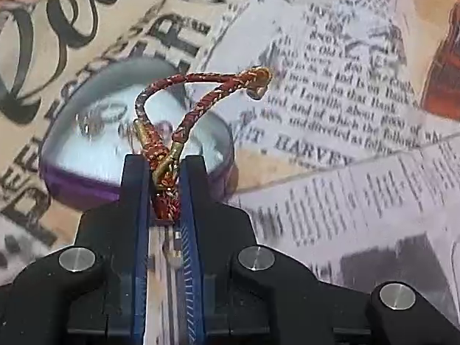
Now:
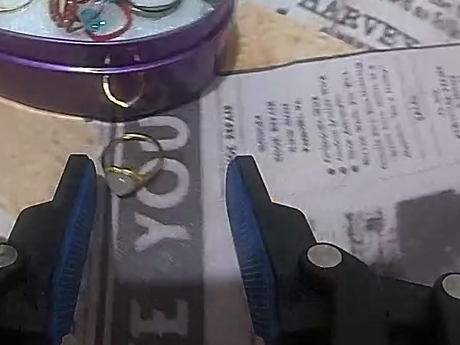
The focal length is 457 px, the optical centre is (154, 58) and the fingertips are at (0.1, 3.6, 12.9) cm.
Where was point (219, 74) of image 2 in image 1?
[227, 194]
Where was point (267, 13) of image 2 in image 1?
[254, 154]
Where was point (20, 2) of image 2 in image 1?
[104, 159]
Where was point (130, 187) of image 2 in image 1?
[181, 262]
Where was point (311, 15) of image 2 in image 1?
[282, 152]
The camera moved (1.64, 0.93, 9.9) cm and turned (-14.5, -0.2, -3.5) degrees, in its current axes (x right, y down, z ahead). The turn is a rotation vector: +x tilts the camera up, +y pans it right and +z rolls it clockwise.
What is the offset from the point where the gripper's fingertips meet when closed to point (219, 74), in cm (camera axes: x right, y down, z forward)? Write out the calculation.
Same point in image 1: (227, 194)
Lens distortion: small
With the camera's turn undone = (227, 194) rotated by (14.5, 0.2, 3.5) degrees = (221, 79)
Disparity in y = 79 - 74 = 5 px, too small to triangulate
Depth ≈ 15.0 cm
Right of the camera = (x - centre x) × depth / focal length = (219 - 154) × 15.0 / 457 = 2.1 cm
Down from the camera = (y - centre y) × depth / focal length = (74 - 58) × 15.0 / 457 = 0.5 cm
Offset = (right, down, depth) - fingertips = (2.1, 0.5, 15.0) - (0.1, 3.6, 12.9) = (2.0, -3.1, 2.1) cm
Would the fingertips close on that exact spot? no
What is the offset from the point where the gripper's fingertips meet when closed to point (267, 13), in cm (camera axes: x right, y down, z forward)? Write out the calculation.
Same point in image 1: (254, 154)
Lens distortion: too large to triangulate
Depth ≈ 16.0 cm
Right of the camera = (x - centre x) × depth / focal length = (267 - 154) × 16.0 / 457 = 4.0 cm
Down from the camera = (y - centre y) × depth / focal length = (13 - 58) × 16.0 / 457 = -1.6 cm
Offset = (right, down, depth) - fingertips = (4.0, -1.6, 16.0) - (0.1, 3.6, 12.9) = (3.9, -5.2, 3.1) cm
Would the fingertips close on that exact spot? no
